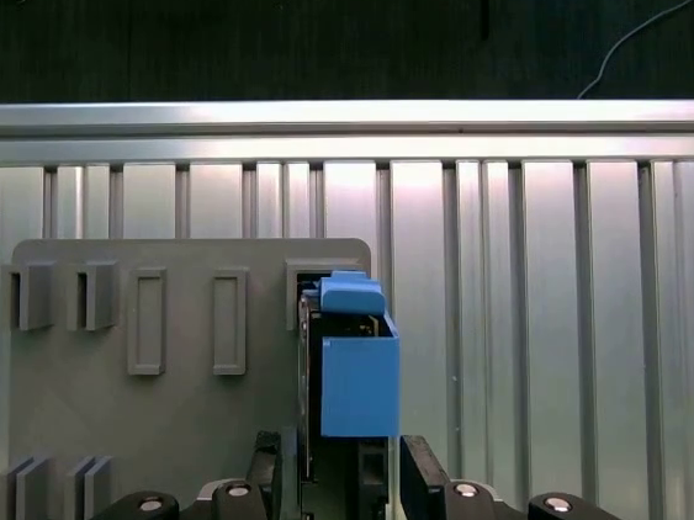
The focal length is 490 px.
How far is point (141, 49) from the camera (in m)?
1.104
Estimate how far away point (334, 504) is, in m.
0.130
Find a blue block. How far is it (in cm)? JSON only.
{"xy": [358, 364], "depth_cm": 12.8}
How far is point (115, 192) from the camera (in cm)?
28.9
